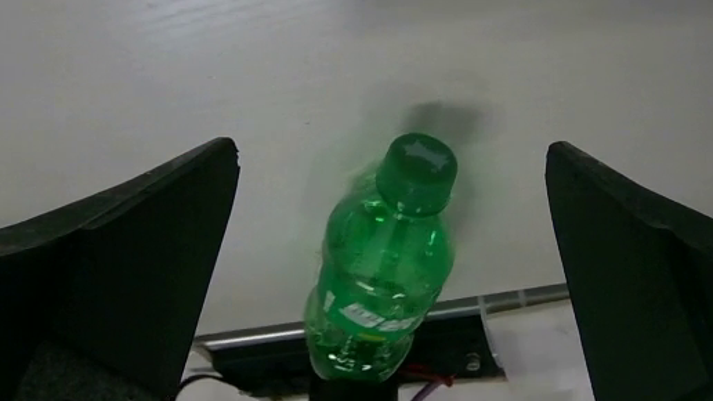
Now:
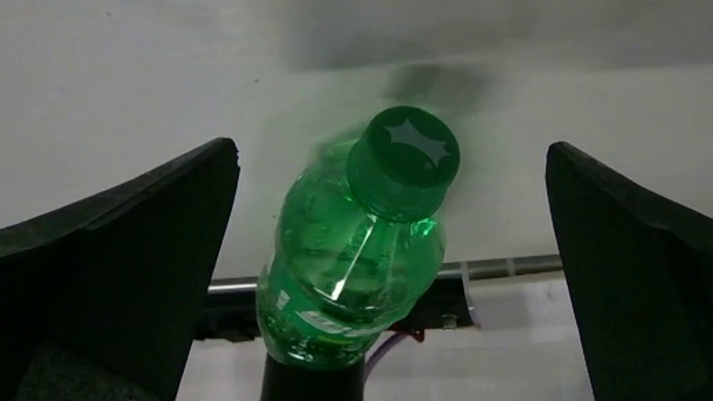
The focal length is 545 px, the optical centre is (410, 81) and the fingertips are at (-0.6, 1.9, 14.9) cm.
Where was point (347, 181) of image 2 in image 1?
[376, 196]
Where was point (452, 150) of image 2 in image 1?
[451, 159]
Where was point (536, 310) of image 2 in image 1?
[552, 346]
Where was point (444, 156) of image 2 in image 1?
[445, 164]
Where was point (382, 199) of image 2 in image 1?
[403, 199]
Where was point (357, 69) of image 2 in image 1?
[379, 110]
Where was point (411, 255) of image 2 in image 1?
[429, 251]
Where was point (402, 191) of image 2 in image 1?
[417, 189]
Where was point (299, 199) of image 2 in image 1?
[339, 217]
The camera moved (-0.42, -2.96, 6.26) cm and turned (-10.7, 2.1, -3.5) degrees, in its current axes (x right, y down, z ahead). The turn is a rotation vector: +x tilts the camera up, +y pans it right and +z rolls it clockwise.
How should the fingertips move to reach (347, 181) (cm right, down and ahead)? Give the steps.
In image 1: (376, 196)
Lens distortion: small
Corrected for the turn = (376, 196) rotated by (10.7, -2.1, 3.5) degrees = (353, 90)
Parallax in y = 90 − 181 = -91 px
Pixels from centre = 90 − 81 = 9 px
Depth = (focal length × move down − pixels from centre × move ahead) ÷ parallax = (545 × (-2.96) − 9 × 6.26) ÷ (-91) = (-1613.2 − 56.34) ÷ (-91) = -1669.54 ÷ (-91) = 18.3 cm
Right of the camera = (x − centre x) × depth ÷ focal length = (347 − 410) × 18.3 ÷ 545 = -2.1 cm
Down from the camera = (y − centre y) × depth ÷ focal length = (181 − 81) × 18.3 ÷ 545 = 3.4 cm
Offset = (right, down, depth) − fingertips = (-2.1, 3.4, 18.3) − (-0.6, 1.9, 14.9) = (-1.5, 1.5, 3.4) cm
If I closed now, would that point be between the fingertips? no
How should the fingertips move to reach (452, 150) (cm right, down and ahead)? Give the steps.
In image 1: (451, 159)
Lens distortion: small
Corrected for the turn = (451, 159) rotated by (10.7, -2.1, 3.5) degrees = (429, 58)
Parallax in y = 58 − 150 = -92 px
Pixels from centre = 58 − 81 = -23 px
Depth = (focal length × move down − pixels from centre × move ahead) ÷ parallax = (545 × (-2.96) − (-23) × 6.26) ÷ (-92) = (-1613.2 − (-143.98)) ÷ (-92) = -1469.22 ÷ (-92) = 16.0 cm
Right of the camera = (x − centre x) × depth ÷ focal length = (452 − 410) × 16.0 ÷ 545 = 1.2 cm
Down from the camera = (y − centre y) × depth ÷ focal length = (150 − 81) × 16.0 ÷ 545 = 2.0 cm
Offset = (right, down, depth) − fingertips = (1.2, 2.0, 16.0) − (-0.6, 1.9, 14.9) = (1.8, 0.1, 1.1) cm
If I closed now, would that point be between the fingertips? maybe
